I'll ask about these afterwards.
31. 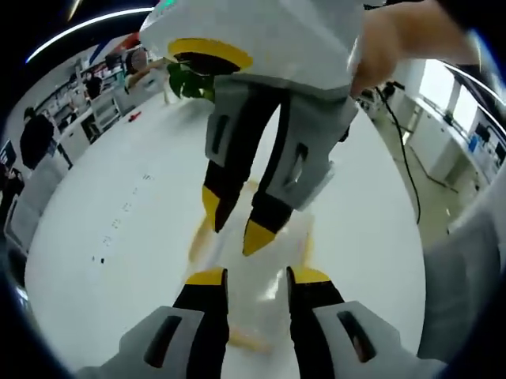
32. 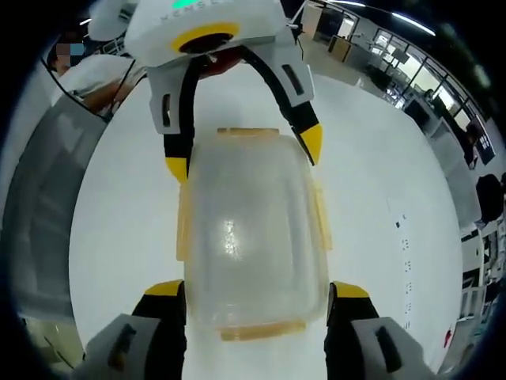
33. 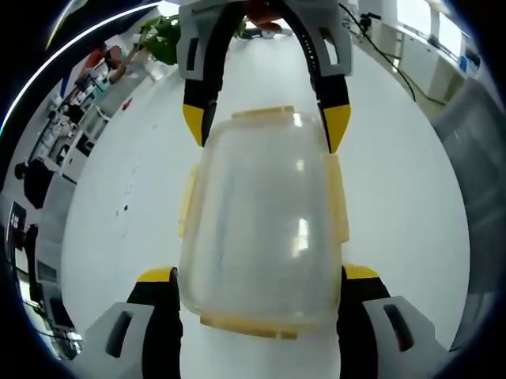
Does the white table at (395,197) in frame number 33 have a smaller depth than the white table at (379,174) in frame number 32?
yes
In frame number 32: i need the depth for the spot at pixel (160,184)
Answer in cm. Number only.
20.3
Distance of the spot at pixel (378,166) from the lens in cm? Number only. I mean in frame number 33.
17.1
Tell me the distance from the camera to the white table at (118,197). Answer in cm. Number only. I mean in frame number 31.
28.2
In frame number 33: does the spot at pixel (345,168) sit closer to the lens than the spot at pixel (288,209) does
no
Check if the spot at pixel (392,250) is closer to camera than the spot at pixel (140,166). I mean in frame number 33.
yes
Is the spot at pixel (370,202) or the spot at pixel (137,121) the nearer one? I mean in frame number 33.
spot at pixel (370,202)
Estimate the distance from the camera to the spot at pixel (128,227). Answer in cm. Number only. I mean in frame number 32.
17.5
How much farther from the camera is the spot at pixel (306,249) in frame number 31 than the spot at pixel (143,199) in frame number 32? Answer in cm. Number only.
3.0
